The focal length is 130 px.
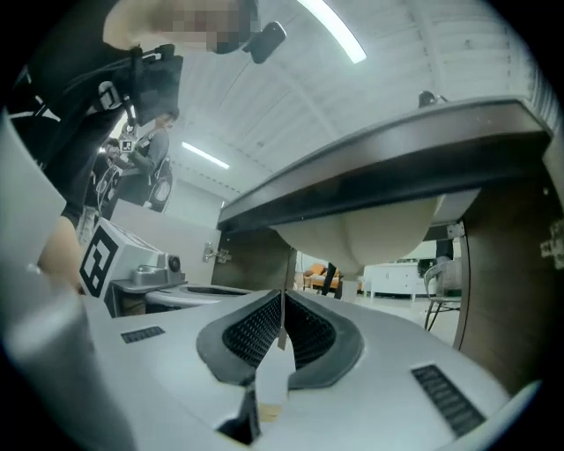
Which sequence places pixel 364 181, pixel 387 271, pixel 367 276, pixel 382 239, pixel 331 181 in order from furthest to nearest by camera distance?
1. pixel 367 276
2. pixel 387 271
3. pixel 382 239
4. pixel 331 181
5. pixel 364 181

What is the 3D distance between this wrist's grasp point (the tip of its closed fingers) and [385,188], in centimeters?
16.5

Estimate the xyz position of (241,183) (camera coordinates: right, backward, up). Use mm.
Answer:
(-1299, -3969, 1289)

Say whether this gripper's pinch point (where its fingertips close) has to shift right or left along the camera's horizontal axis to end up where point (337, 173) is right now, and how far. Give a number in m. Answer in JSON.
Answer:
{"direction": "right", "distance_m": 0.083}

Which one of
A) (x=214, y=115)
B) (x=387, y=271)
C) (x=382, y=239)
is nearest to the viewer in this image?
(x=382, y=239)

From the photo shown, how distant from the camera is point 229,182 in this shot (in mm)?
3990

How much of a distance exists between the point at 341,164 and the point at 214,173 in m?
4.276

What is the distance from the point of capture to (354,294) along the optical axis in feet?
1.020

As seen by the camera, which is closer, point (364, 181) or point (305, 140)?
point (364, 181)

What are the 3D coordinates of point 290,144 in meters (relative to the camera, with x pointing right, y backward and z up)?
(0.159, -2.428, 1.622)

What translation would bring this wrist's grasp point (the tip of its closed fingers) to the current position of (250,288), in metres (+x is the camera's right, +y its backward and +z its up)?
(-0.123, -0.399, -0.208)

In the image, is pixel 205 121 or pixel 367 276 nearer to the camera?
pixel 205 121

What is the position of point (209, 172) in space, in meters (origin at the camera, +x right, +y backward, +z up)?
(-2.204, -3.562, 1.584)

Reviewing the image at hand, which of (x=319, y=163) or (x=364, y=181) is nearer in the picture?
(x=364, y=181)

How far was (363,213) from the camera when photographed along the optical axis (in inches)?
8.56

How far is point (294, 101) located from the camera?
5.304 feet

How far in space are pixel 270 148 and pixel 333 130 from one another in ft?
4.312

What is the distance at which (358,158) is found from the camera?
152 millimetres

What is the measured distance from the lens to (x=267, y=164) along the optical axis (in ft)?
10.010

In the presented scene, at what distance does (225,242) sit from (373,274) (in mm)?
3300

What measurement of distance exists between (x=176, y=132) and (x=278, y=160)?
2.517m

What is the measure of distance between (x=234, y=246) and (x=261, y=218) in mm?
251

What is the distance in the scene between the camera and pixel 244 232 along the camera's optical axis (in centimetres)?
52.9

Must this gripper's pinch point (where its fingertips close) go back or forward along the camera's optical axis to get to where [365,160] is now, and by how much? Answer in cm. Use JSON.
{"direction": "forward", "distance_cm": 3.7}

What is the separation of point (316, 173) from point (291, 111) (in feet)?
7.804

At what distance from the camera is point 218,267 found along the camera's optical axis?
429 millimetres

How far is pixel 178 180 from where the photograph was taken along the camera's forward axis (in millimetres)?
3507
